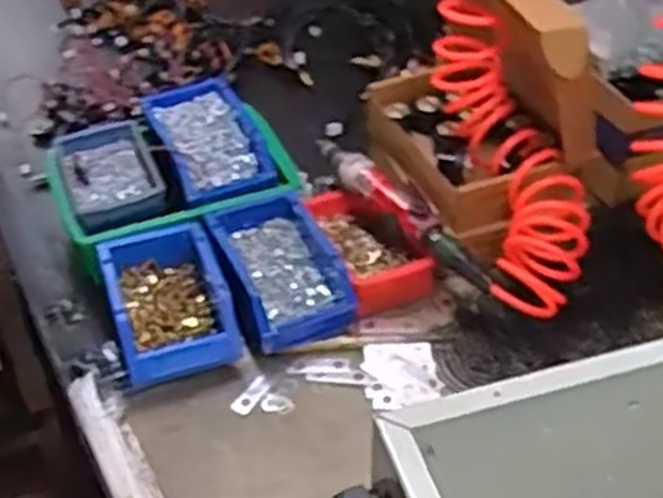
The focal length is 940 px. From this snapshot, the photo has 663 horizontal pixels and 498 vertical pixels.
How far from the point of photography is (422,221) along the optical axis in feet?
3.10

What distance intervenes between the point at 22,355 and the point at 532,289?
2.124 ft

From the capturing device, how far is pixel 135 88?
1.24m

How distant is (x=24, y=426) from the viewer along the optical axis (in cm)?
131.6

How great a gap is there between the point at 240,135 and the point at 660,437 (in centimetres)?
54.1

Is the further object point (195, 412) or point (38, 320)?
point (38, 320)

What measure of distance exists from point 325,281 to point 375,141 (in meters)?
0.21

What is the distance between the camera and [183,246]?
952mm

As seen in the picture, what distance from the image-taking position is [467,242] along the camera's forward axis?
97.4 cm

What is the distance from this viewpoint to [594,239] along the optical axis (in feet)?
3.25

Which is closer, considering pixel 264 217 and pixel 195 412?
pixel 195 412

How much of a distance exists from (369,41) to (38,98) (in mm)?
447

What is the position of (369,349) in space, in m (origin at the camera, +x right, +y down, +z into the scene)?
(0.037, 0.098, 0.915)

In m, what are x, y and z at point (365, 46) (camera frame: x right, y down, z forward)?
(0.047, -0.280, 1.301)

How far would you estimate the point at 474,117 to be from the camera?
1.02m

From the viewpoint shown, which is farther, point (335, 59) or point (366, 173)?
point (335, 59)

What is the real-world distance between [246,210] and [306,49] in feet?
1.39

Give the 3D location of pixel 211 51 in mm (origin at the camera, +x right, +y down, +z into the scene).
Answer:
(-160, -263, 1261)

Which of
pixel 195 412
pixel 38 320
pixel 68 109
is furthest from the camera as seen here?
pixel 68 109

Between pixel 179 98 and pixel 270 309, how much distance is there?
1.005ft

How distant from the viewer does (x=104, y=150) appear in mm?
1048

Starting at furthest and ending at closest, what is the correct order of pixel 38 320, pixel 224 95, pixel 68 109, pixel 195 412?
1. pixel 68 109
2. pixel 224 95
3. pixel 38 320
4. pixel 195 412

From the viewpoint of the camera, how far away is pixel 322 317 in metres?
0.90
